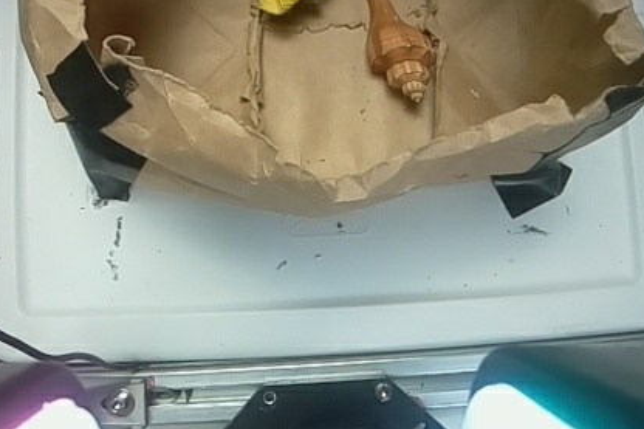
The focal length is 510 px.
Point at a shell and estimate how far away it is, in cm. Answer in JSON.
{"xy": [400, 51], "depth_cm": 27.5}
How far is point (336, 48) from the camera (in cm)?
30.0
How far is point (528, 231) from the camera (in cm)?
28.5
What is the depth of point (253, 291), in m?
0.288
